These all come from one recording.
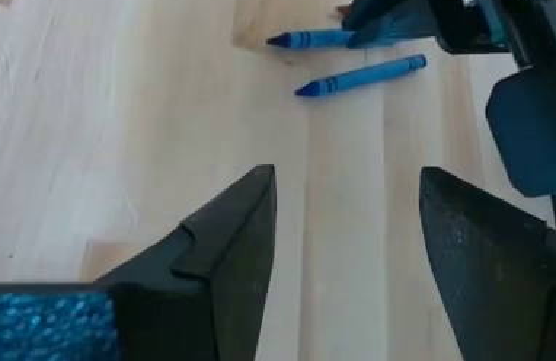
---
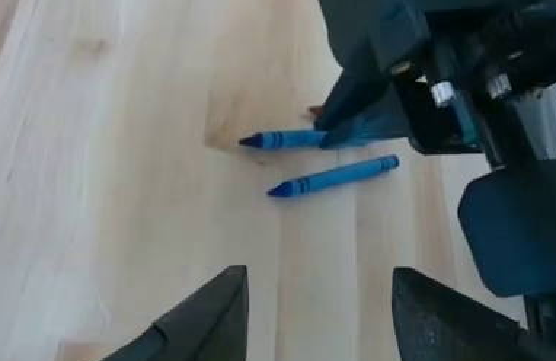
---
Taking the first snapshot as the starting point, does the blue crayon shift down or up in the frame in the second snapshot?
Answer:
down
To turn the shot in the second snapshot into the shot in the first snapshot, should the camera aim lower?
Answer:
yes
